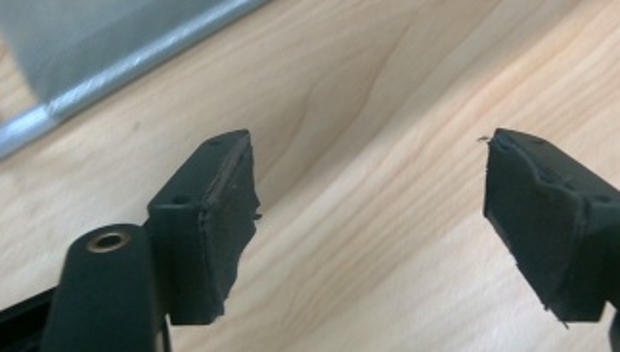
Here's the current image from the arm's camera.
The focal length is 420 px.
Taking depth into account, what's the distance between pixel x=266, y=287 and pixel x=196, y=64? (Unit: cm) A rough figure will do. Write numbers in words.
=> Ten centimetres.
I need to know which of pixel x=594, y=261 and pixel x=485, y=90 is farther from the camera.
=> Pixel x=485, y=90.
Pixel x=490, y=37 and pixel x=485, y=90: distance? (Unit: cm) A rough figure will do. Write numbers in words.
=> Three centimetres.
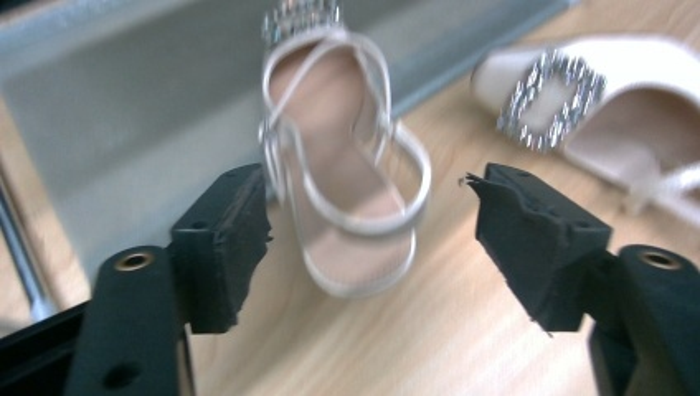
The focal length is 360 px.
Taking depth into account, what's the distance between pixel x=558, y=15 and pixel x=611, y=88? (Unit: cm) A rough figure will do. Write numbers in words.
=> Sixteen centimetres.
I need to know which of pixel x=558, y=15 and pixel x=468, y=276 is farther from the camera.
=> Pixel x=558, y=15.
Pixel x=468, y=276 and pixel x=393, y=182: distance? (Unit: cm) A rough figure will do. Write numbers in words.
=> Eight centimetres.
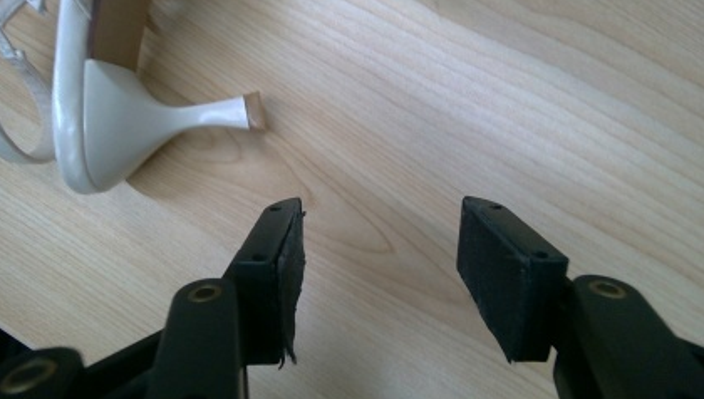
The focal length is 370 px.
Taking depth into account, what's the distance between pixel x=300, y=108 and pixel x=71, y=131? (Unit: cm) A rough figure will do. Write numbers in words.
=> Eight centimetres.
Pixel x=572, y=160 and pixel x=354, y=265: distance? (Unit: cm) A rough figure will do. Write numbers in words.
=> Ten centimetres.
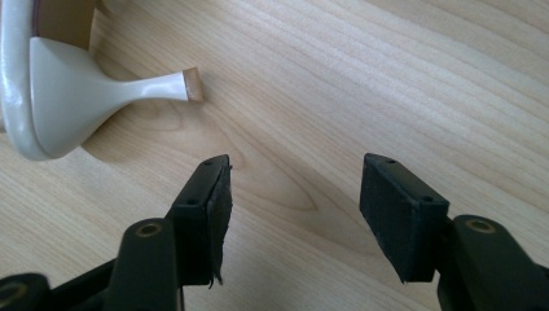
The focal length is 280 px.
Taking depth into account, what's the distance between pixel x=385, y=38 and pixel x=218, y=23? (Unit: cm) A rough figure will do. Write numbers in words.
=> Eight centimetres.
Pixel x=506, y=79 and pixel x=33, y=62: distance? (Unit: cm) A rough figure will do. Write numbers in words.
=> Twenty centimetres.
